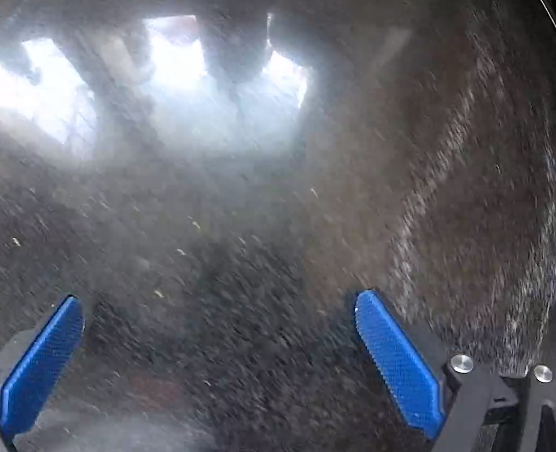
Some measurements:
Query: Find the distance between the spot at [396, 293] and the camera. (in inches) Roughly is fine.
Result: Roughly 6 inches from the viewpoint.
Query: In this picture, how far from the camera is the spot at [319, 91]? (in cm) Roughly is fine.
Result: Depth: 16 centimeters.
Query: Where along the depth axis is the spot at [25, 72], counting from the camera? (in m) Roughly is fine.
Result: Depth: 0.14 meters.
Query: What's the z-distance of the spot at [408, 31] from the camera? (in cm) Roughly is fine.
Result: 17 centimeters.
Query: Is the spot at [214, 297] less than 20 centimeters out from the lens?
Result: yes
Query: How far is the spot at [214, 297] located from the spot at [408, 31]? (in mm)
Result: ~190 millimeters
